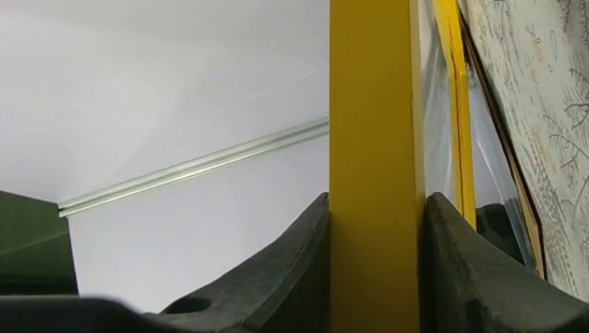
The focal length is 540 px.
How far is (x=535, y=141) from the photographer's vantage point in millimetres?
253

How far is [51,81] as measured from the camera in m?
0.80

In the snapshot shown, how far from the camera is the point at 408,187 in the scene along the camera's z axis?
11.1 centimetres

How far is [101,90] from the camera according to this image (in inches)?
33.39

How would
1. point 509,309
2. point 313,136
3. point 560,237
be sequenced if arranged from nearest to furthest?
point 509,309, point 560,237, point 313,136

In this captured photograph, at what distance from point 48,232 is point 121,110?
1.27 metres

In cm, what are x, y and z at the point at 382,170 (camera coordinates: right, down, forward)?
(1.9, 0.1, 11.3)

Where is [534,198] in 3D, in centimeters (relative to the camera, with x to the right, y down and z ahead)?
(15.6, 2.2, 33.4)

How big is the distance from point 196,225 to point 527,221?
90.4 cm

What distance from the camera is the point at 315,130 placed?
1130 millimetres

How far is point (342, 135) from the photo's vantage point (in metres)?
0.12

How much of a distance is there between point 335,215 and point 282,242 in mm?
16

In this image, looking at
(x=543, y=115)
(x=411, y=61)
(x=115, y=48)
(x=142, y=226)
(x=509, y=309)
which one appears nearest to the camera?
(x=509, y=309)

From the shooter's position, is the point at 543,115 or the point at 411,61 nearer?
the point at 411,61

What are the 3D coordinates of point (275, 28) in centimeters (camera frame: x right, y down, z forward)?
(-2.5, -19.6, 76.5)

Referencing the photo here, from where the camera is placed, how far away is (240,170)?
119.1 cm

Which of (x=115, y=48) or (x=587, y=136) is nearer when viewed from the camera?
(x=587, y=136)

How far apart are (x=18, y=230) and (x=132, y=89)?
4.669ft

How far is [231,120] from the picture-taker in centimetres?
104.4

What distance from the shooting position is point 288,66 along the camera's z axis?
2.895 feet

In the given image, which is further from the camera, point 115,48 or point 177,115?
point 177,115

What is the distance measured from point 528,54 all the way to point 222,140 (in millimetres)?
956

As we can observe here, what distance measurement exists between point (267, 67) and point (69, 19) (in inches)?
11.83
